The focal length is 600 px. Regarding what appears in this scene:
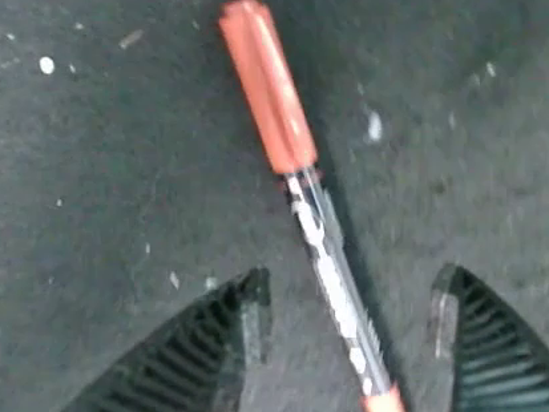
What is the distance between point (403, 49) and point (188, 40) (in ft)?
0.19

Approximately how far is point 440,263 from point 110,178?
0.327 feet

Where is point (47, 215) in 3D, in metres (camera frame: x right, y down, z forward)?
(-0.061, 0.003, 0.166)

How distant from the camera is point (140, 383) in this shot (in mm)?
98

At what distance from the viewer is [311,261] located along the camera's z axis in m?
0.17

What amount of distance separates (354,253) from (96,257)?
0.241 ft

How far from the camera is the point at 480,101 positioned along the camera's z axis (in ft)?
0.55

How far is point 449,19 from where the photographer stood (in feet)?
0.53

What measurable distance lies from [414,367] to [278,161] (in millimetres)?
85

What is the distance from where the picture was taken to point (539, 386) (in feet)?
0.30

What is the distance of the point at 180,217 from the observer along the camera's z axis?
0.17 m

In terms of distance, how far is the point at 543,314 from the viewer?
193 mm

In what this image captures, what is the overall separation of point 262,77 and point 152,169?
0.04 m

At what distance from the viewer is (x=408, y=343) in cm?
19.1

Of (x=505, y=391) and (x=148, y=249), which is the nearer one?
(x=505, y=391)

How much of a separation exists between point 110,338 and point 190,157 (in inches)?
2.36

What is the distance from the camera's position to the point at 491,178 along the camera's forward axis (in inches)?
6.91

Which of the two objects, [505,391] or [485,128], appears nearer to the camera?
[505,391]

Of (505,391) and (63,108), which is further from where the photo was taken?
(63,108)

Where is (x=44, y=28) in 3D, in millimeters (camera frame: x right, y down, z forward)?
(-57, -44, 151)

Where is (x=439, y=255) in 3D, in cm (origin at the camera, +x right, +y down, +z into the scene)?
(5.0, 1.5, 18.2)
